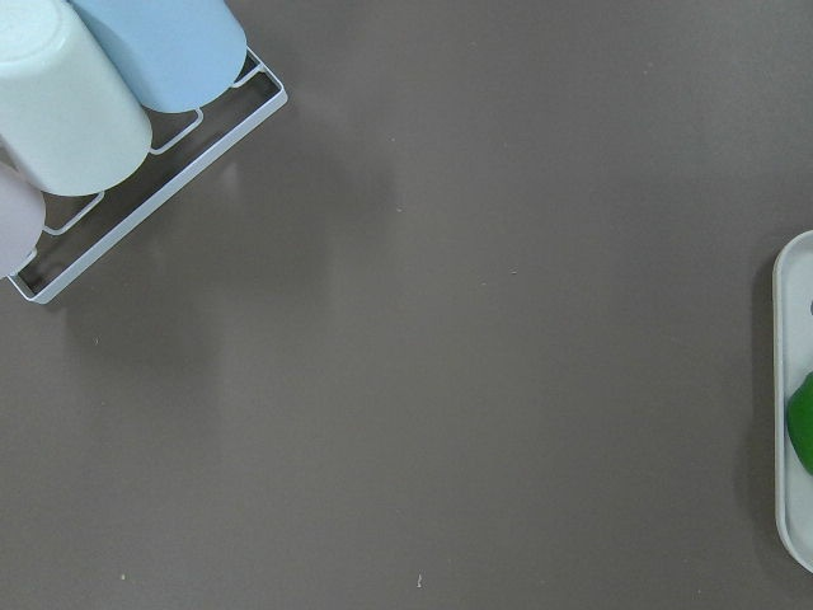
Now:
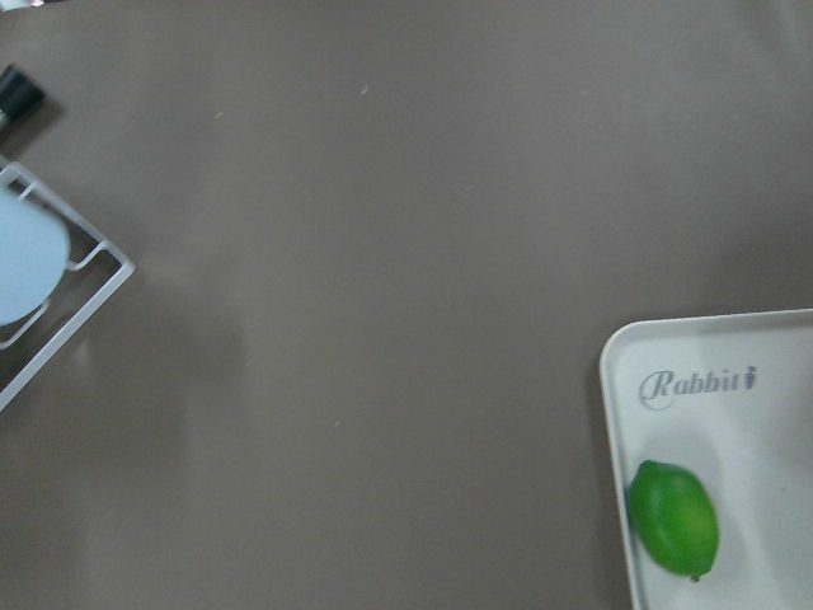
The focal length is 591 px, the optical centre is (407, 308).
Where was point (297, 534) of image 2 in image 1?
[430, 385]
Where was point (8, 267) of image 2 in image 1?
[200, 44]
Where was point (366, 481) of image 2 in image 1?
[506, 345]
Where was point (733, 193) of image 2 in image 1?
out of view
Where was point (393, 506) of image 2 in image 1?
[531, 375]
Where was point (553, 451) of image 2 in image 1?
[707, 348]
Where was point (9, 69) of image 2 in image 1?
out of view
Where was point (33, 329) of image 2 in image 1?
[187, 141]
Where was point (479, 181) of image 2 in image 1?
[667, 55]
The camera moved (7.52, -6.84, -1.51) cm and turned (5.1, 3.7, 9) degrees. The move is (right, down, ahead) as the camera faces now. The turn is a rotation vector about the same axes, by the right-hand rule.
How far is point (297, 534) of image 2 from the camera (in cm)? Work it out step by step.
Same point in image 1: (430, 385)
Lens distortion: small
With the camera's turn undone = (430, 385) rotated by (-5.1, -3.7, -9) degrees = (408, 437)
Shift in x = 408 − 297 = 111 px
Pixels from centre = 408 − 407 = 1 px
Depth = (focal length × move right − pixels from centre × move ahead) ÷ shift = (591 × 7.52 − 1 × (-1.51)) ÷ 111 = (4444.32 − (-1.51)) ÷ 111 = 4445.83 ÷ 111 = 40.1 cm
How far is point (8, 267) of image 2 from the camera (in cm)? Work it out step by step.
Same point in image 1: (200, 44)
Lens distortion: small
With the camera's turn undone = (200, 44) rotated by (-5.1, -3.7, -9) degrees = (129, 136)
Shift in y = 136 − 267 = -131 px
Pixels from centre = 136 − 308 = -172 px
Depth = (focal length × move down − pixels from centre × move ahead) ÷ shift = (591 × (-6.84) − (-172) × (-1.51)) ÷ (-131) = (-4042.44 − 259.72) ÷ (-131) = -4302.16 ÷ (-131) = 32.8 cm
